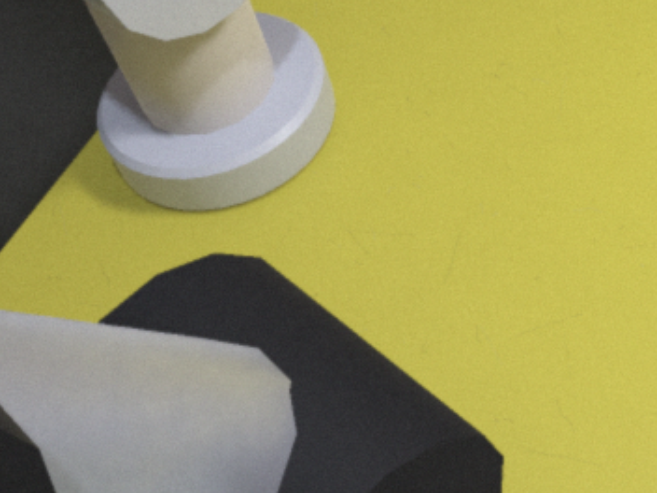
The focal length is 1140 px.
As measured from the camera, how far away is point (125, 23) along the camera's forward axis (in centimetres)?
53.5

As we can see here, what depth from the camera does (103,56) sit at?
3.614 ft

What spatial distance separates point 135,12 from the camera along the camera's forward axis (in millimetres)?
535

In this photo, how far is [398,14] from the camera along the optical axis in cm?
71.7

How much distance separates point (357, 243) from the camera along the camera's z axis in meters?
0.613
